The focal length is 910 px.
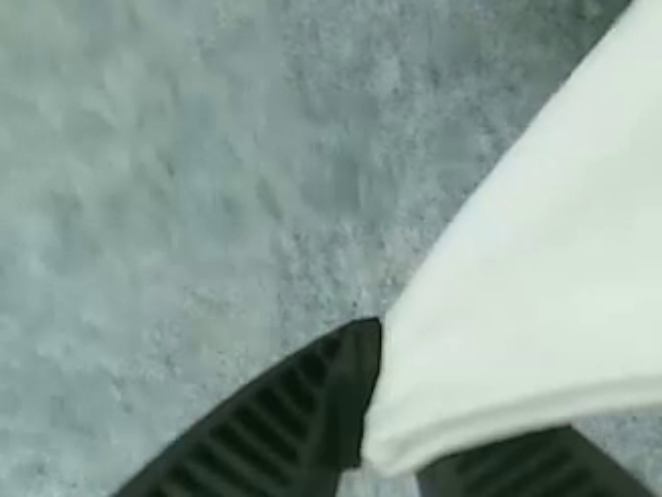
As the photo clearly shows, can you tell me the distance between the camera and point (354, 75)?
20.7 cm

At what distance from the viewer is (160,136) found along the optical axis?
222 millimetres

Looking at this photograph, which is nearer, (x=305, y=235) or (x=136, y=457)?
(x=305, y=235)

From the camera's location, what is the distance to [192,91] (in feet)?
0.72

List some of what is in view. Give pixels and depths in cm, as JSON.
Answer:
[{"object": "grey worktop", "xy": [61, 9], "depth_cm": 22.4}]

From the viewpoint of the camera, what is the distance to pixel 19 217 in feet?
0.77

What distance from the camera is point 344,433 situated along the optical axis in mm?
119

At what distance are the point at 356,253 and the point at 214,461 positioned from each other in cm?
11.4

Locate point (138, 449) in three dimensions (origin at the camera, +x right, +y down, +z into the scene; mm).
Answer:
(-47, 50, 239)

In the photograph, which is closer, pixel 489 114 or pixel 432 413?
pixel 432 413

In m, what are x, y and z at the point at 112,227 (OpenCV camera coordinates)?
(-0.053, -0.005, 0.230)

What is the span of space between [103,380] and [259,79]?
0.280ft

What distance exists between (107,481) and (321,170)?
3.85 inches

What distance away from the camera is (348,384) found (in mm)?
121

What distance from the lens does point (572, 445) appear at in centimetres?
10.2

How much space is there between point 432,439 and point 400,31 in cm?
11.5

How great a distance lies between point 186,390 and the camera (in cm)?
23.2

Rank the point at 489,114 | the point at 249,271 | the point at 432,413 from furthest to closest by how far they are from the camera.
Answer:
1. the point at 249,271
2. the point at 489,114
3. the point at 432,413
